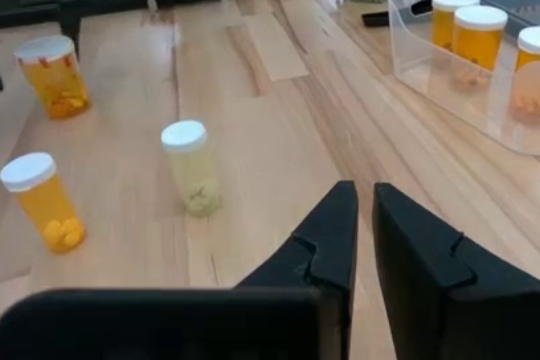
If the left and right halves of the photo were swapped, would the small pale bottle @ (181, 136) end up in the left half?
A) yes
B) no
B
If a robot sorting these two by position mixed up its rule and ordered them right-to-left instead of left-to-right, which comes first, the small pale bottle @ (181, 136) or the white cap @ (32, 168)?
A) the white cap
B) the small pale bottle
B
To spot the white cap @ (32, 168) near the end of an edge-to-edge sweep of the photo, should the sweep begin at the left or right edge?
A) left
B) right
B
